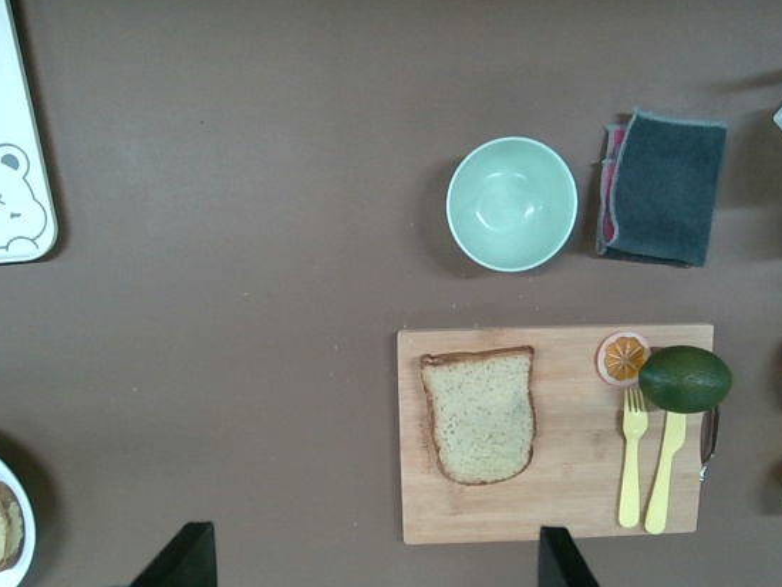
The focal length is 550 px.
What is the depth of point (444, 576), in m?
0.63
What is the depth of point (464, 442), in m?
0.58
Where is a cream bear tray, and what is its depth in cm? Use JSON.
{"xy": [9, 226], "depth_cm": 53.8}
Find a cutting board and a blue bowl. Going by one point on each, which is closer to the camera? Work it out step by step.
Cutting board: at (568, 485), depth: about 59.7 cm
Blue bowl: at (511, 195), depth: about 53.8 cm
Comparison: 53.8 < 59.7
Closer to the camera: blue bowl
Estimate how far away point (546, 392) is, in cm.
57.6
